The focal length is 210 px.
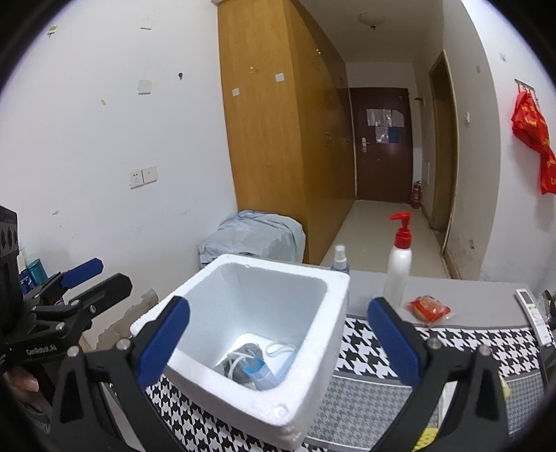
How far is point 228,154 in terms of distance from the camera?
153.7 cm

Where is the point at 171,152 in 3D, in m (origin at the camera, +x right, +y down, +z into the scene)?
(-0.637, -0.501, 1.079)

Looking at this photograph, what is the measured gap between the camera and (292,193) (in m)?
1.446

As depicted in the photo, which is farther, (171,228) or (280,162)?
(280,162)

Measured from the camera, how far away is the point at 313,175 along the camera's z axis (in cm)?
151.8

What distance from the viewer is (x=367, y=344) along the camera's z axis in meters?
0.300

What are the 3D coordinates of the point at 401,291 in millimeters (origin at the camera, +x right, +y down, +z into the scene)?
(195, 87, 291)

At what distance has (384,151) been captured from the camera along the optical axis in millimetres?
3111

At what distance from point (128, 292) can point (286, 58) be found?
4.966ft

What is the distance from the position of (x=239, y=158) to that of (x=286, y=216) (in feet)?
1.852

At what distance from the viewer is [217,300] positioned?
0.268 m

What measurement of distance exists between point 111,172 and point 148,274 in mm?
601

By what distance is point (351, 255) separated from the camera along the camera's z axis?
200.1 cm

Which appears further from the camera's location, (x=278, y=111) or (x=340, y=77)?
(x=340, y=77)

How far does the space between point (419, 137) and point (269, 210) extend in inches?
119.46

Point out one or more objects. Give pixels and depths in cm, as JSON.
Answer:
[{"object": "foam box", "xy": [315, 344], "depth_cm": 14.6}]

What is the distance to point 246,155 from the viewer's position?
1476 mm

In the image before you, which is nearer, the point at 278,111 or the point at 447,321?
the point at 447,321
